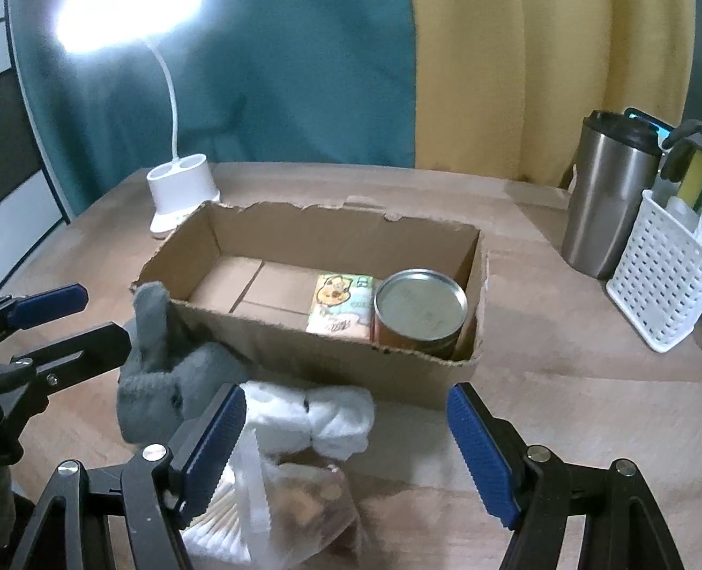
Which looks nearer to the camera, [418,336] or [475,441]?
[475,441]

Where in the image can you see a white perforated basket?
[672, 268]

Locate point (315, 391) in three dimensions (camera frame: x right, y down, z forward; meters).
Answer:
(-0.021, 0.064, 0.192)

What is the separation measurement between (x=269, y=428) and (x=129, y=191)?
600 mm

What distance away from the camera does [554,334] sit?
0.238 metres

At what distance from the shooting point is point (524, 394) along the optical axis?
8.02 inches

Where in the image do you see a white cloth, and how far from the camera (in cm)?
(318, 419), 17.1 cm

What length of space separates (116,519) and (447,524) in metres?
0.221

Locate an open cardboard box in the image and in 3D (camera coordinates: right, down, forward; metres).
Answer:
(404,369), at (0.029, 0.046, 0.175)

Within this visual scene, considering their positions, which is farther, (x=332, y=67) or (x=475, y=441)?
(x=332, y=67)

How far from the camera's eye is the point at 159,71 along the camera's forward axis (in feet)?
1.388

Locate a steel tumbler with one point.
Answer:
(603, 194)

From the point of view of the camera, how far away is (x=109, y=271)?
0.343 meters

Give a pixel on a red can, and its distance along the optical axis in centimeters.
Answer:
(419,306), 18.7 centimeters

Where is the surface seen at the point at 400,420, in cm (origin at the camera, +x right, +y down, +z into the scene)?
(3.2, 8.8, 20.1)

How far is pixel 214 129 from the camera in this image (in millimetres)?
513

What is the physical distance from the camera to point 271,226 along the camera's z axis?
0.292m

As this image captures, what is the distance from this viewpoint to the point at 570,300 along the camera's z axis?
0.864ft

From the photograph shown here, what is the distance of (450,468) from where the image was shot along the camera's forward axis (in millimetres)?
173

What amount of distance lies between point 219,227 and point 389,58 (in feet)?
1.032

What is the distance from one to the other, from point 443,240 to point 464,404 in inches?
6.76

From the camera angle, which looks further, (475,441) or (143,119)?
(143,119)

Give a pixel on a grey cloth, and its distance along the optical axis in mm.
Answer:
(163, 381), 178 mm
